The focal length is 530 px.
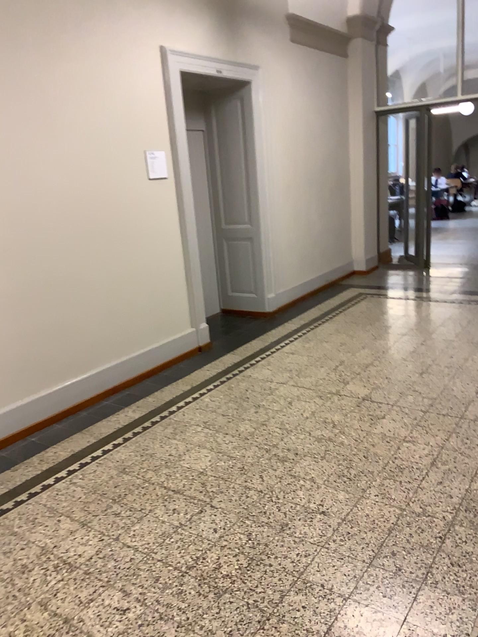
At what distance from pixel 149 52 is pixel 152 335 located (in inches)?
86.3

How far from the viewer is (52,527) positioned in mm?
2436

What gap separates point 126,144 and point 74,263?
3.28ft

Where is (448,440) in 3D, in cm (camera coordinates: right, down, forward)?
(115, 70, 290)

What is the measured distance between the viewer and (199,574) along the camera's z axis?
2.07 metres

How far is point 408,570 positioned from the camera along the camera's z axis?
2.02m

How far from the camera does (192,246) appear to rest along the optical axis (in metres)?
4.62

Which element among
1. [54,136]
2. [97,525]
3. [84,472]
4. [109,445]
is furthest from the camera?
[54,136]

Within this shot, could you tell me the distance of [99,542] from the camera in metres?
2.30

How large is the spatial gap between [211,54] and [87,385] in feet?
9.94

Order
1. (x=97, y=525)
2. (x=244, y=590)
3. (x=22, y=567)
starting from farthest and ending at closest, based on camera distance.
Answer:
(x=97, y=525), (x=22, y=567), (x=244, y=590)

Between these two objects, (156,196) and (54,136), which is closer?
(54,136)

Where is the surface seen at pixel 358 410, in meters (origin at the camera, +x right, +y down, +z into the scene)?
(0.77, 0.63, 3.38)

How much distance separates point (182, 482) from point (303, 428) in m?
0.86

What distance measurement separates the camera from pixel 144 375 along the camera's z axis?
423 centimetres

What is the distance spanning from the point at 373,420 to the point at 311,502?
926 millimetres

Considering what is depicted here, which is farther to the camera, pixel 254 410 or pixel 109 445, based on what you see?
pixel 254 410

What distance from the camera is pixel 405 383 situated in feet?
12.2

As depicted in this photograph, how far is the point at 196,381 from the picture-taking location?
4.05 meters

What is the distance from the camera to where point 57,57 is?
340 centimetres

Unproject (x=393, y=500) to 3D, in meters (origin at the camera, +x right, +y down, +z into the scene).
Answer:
(0.71, 0.87, 2.44)

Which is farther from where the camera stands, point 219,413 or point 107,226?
point 107,226

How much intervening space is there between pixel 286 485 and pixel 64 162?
8.09 ft
